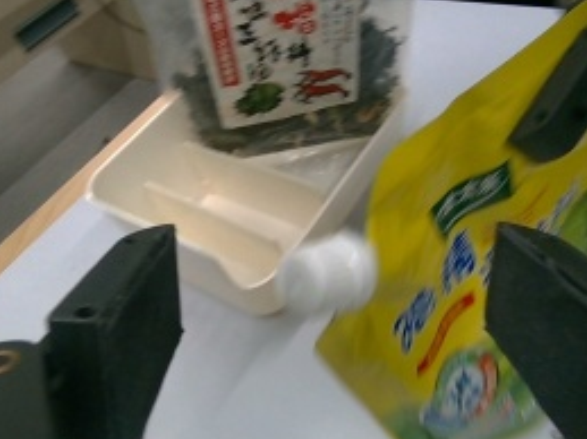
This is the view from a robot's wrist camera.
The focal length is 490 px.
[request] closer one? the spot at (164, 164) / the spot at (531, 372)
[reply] the spot at (531, 372)
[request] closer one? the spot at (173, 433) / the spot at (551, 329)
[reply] the spot at (551, 329)
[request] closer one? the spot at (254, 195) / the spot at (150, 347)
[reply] the spot at (150, 347)
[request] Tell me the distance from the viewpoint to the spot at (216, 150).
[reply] about 15.2 inches
